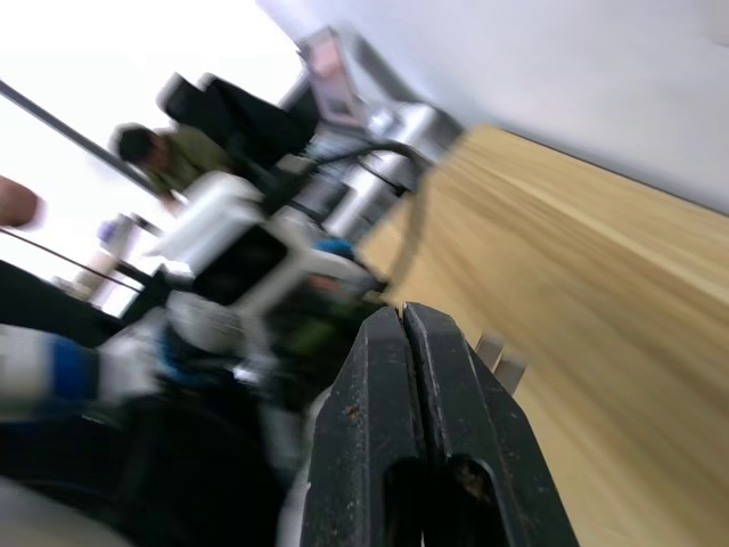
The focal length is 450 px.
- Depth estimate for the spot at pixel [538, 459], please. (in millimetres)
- Around 62 mm
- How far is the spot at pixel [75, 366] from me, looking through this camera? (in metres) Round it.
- Around 0.32 m
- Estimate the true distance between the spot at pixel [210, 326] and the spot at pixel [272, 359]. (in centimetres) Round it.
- Around 14 cm
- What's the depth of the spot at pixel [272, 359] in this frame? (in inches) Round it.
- Around 8 in
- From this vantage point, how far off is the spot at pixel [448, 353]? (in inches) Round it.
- Around 3 in
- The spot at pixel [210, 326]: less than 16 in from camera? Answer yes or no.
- Yes
